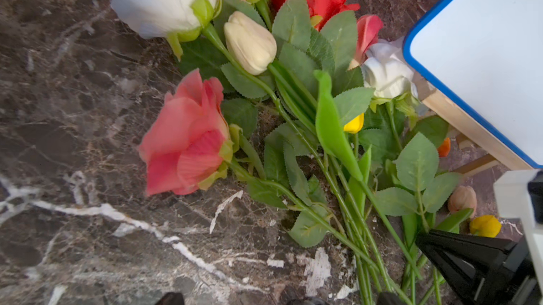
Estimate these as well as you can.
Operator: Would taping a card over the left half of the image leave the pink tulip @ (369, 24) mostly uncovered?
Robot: Yes
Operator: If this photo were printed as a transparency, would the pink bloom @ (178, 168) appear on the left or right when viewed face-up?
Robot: Left
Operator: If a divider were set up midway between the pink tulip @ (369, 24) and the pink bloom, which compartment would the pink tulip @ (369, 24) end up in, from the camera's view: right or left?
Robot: Right
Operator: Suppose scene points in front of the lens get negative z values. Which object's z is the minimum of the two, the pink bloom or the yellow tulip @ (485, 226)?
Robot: The yellow tulip
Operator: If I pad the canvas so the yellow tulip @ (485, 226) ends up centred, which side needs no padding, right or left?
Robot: Left
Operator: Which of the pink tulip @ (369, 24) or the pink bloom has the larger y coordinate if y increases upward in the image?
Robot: The pink tulip
